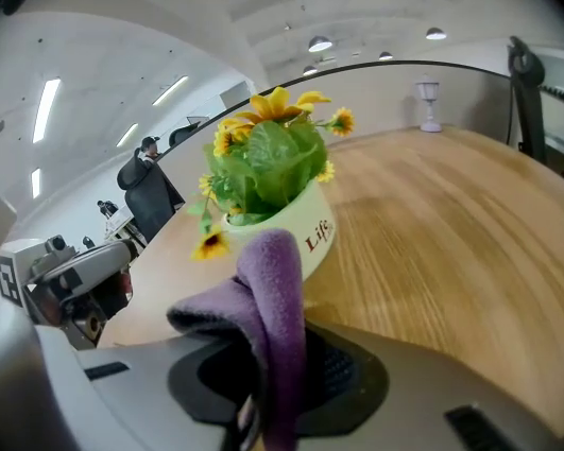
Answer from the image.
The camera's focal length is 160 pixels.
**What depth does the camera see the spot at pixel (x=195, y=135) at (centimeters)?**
It's about 53.6 cm away.

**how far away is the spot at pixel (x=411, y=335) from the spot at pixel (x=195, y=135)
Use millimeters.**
It's about 759 mm.

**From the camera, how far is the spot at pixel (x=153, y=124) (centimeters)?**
374.0 cm from the camera.

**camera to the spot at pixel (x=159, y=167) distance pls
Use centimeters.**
It's roughly 61.4 cm from the lens.

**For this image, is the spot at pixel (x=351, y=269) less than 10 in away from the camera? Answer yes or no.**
yes

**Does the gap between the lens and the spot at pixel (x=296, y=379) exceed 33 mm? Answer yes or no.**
yes

